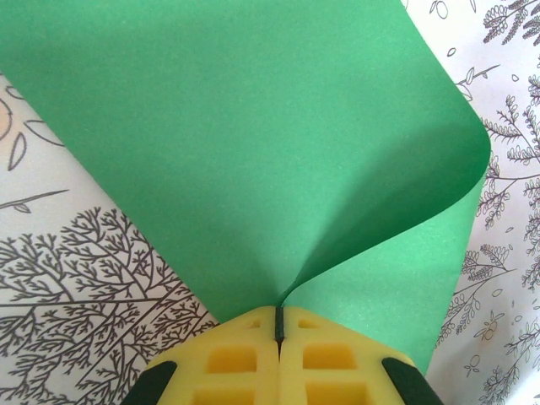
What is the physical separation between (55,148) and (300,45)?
0.211 feet

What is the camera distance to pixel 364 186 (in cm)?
10.3

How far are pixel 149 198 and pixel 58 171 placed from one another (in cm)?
1.9

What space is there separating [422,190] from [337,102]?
4.5cm

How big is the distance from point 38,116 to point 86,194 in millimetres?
18

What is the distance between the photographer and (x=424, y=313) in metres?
0.114

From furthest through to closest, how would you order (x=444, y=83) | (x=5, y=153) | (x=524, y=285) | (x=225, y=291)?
1. (x=524, y=285)
2. (x=444, y=83)
3. (x=225, y=291)
4. (x=5, y=153)

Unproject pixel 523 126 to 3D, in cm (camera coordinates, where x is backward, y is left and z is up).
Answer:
(-13.1, -10.1, 3.1)

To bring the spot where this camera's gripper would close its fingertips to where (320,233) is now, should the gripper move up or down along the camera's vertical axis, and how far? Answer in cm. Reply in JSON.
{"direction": "up", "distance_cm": 2.5}

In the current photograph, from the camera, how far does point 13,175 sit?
0.066 metres

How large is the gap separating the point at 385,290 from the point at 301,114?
6.3 centimetres

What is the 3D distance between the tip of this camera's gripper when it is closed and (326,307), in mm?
17

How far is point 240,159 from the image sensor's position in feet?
0.278

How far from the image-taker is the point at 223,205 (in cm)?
8.4

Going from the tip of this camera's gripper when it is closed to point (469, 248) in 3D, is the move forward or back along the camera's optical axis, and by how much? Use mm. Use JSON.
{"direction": "forward", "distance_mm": 34}

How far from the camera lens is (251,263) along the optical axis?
0.090 m

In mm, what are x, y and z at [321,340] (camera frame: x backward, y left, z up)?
(-71, -10, -30)

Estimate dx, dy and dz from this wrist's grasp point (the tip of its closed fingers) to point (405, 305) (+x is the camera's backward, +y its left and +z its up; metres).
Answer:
(-0.018, -0.043, -0.001)

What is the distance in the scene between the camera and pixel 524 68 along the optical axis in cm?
12.6

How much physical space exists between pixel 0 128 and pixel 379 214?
0.327ft

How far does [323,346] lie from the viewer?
2.77 inches

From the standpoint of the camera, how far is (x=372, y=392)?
0.055 metres

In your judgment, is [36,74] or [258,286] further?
[258,286]

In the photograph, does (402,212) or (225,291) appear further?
(402,212)

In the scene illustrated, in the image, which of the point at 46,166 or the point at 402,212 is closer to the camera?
the point at 46,166

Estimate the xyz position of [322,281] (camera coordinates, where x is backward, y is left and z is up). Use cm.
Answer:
(-9.9, -1.5, -2.4)

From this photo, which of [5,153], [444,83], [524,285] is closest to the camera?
[5,153]
